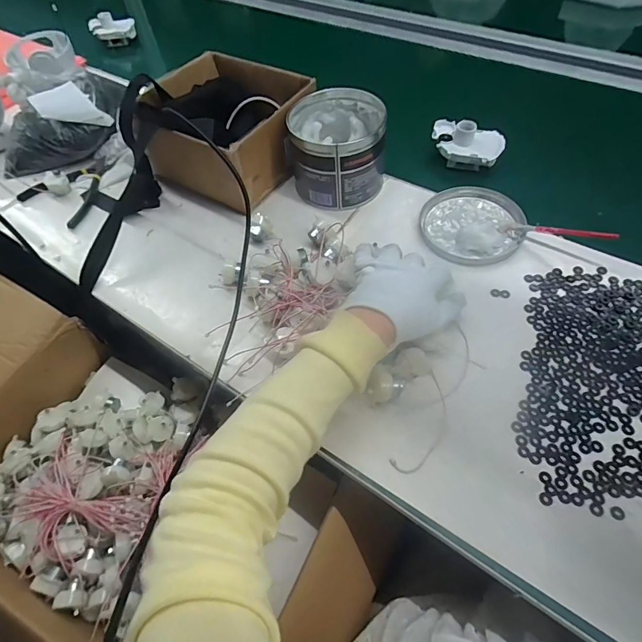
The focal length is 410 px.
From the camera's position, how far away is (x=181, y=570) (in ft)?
0.779

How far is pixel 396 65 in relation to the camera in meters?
1.449

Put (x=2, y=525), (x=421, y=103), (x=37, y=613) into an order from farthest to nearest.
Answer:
(x=421, y=103) → (x=2, y=525) → (x=37, y=613)

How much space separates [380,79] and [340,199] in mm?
1233

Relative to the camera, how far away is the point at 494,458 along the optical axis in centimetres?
37.3

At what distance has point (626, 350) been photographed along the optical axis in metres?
0.420

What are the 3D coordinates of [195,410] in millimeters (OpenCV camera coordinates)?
(-167, 119, 537)

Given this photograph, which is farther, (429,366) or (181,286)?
(181,286)

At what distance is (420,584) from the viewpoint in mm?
441

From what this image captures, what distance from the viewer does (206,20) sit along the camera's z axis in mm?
1479

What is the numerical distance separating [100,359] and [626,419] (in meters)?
0.686

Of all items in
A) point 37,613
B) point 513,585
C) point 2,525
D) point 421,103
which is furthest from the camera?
point 421,103

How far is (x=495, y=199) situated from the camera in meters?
0.543

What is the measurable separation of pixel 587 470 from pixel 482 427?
9.2 cm

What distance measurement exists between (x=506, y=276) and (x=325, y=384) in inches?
11.37

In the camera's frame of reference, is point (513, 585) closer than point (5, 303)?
Yes

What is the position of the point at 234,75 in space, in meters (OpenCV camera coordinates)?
(-0.132, -0.375, 0.620)

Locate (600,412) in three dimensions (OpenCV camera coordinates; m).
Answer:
(0.267, 0.088, 0.387)

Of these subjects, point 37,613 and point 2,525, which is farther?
point 2,525

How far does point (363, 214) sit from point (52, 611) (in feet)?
1.882

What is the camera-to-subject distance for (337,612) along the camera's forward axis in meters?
0.418

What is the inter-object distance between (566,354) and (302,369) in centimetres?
28.9

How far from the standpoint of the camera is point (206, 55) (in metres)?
0.601
